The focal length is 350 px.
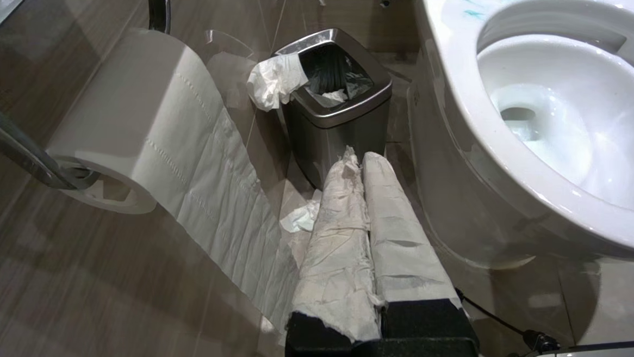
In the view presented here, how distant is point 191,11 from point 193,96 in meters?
0.240

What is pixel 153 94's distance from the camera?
0.707 feet

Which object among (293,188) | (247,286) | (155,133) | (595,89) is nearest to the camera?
(155,133)

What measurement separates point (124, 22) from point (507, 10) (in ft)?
1.793

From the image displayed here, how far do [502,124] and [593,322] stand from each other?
1.692 feet

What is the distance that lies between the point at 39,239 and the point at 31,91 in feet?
0.319

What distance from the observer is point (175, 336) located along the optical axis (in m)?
0.421

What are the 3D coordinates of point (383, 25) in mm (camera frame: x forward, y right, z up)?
(1114, 208, 479)

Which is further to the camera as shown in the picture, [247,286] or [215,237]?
[247,286]

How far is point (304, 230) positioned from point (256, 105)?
1.092ft

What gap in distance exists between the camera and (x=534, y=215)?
15.28 inches

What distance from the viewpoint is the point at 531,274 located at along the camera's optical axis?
2.338 feet

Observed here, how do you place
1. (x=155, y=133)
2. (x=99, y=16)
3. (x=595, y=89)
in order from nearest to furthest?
(x=155, y=133), (x=99, y=16), (x=595, y=89)

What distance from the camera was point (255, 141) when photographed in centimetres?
69.8

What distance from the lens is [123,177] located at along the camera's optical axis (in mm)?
187

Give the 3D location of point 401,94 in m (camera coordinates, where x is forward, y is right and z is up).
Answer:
(1.083, 0.257, 0.257)

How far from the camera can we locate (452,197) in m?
0.684

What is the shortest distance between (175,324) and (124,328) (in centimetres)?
9.9

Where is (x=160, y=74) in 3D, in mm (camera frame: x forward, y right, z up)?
(223, -97, 65)

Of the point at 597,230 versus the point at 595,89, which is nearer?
the point at 597,230

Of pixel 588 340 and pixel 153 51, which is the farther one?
pixel 588 340

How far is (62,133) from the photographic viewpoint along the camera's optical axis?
0.612 feet

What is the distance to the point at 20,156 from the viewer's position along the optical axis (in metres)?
0.154
